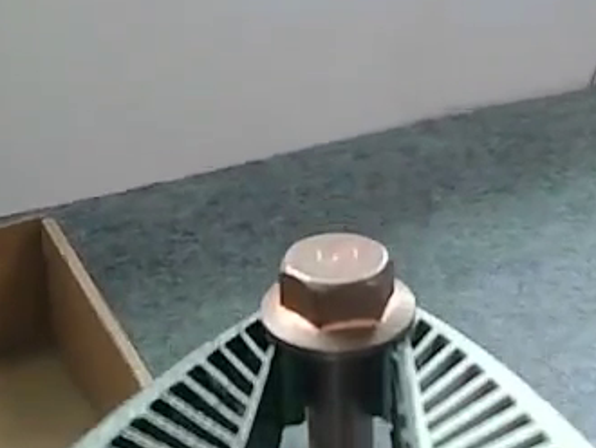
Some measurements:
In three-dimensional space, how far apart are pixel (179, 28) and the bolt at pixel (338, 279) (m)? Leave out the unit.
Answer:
0.384
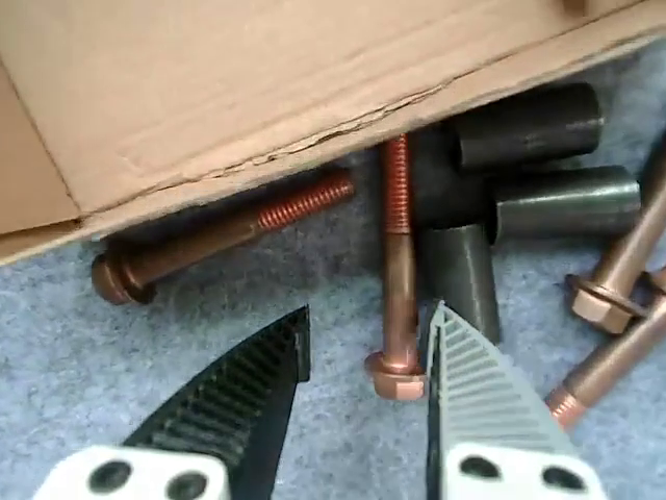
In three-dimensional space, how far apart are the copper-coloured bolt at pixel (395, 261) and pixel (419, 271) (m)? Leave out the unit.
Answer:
0.007
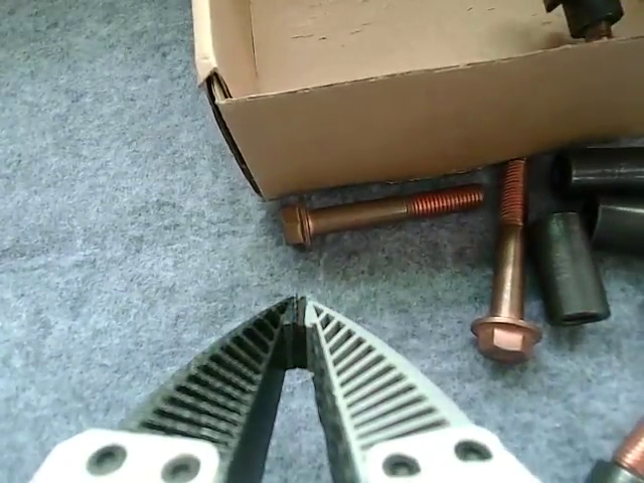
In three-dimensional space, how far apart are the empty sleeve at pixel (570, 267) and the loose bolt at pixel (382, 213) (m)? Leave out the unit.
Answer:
0.058
